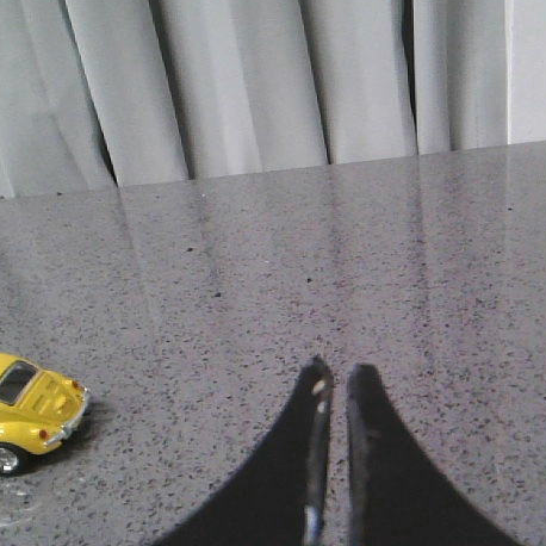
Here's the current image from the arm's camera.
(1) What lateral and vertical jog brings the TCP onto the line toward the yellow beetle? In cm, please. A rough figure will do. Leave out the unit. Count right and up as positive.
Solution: -13, -8
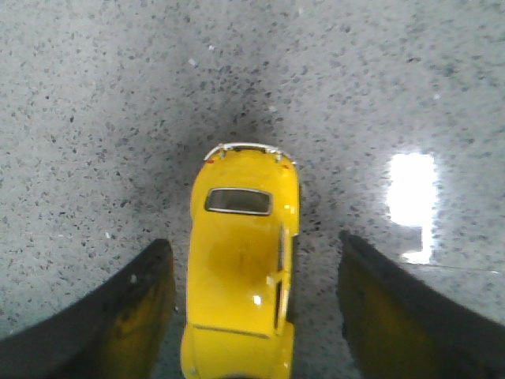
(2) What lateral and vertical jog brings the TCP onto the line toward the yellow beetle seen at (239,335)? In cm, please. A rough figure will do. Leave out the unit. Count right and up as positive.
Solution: 0, -2
